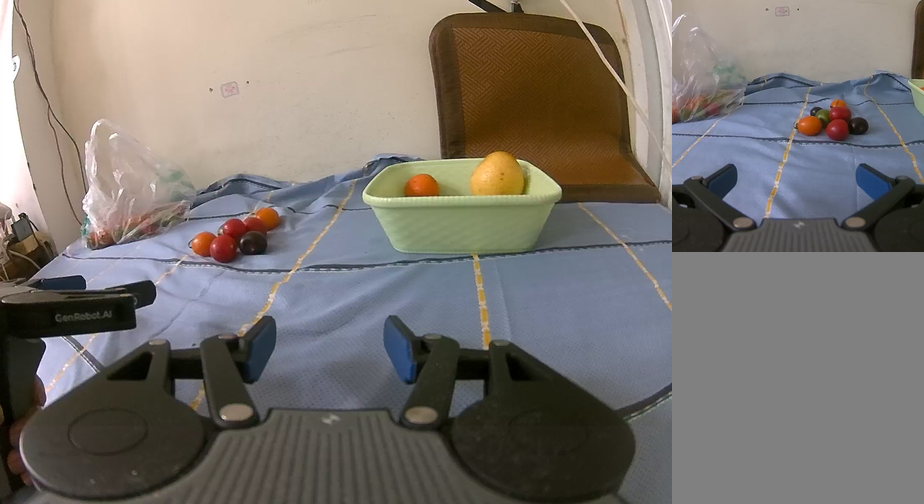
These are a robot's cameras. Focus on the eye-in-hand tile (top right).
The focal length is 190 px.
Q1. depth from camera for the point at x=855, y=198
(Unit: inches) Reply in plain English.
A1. The point at x=855, y=198 is at a depth of 6.4 in.

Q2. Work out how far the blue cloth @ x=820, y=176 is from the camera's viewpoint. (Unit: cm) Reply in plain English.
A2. The blue cloth @ x=820, y=176 has a depth from the camera of 19.4 cm.

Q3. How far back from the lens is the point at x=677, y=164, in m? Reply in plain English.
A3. Looking through the camera, the point at x=677, y=164 is about 0.222 m away.

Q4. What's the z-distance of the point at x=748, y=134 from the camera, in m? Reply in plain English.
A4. The point at x=748, y=134 lies at roughly 0.284 m from the camera.

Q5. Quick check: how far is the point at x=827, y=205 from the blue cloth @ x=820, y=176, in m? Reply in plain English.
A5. As the crow flies, the point at x=827, y=205 to the blue cloth @ x=820, y=176 is 0.040 m.

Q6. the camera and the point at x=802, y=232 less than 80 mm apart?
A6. yes

